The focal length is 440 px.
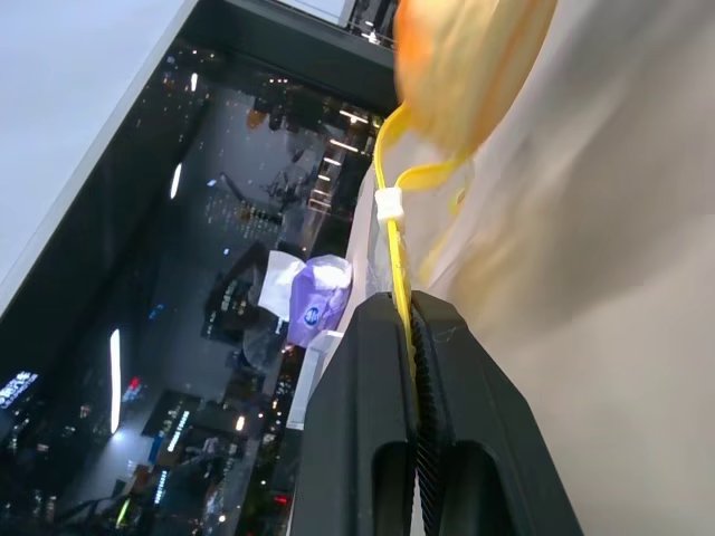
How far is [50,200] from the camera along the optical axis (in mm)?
825

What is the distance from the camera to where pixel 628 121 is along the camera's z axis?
0.168 meters

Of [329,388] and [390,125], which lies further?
[390,125]

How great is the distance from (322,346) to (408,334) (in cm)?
44.4

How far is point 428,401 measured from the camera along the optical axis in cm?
6.7

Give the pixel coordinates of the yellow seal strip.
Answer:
[391,240]

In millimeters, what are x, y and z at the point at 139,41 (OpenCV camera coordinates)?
(-514, -544, 1029)

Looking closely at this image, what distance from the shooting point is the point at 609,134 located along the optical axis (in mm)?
177

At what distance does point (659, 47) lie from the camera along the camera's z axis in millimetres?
165

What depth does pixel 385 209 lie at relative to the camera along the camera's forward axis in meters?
0.101

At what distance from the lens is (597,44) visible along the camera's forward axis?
0.206 m

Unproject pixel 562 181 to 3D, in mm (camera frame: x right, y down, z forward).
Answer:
(93, -40, 196)

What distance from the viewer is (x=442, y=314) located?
0.267ft

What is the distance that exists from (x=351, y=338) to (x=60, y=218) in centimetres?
92.5

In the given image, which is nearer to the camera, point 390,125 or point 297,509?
point 297,509

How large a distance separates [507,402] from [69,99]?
1094mm

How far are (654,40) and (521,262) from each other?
0.335ft

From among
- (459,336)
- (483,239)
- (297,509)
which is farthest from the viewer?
(483,239)
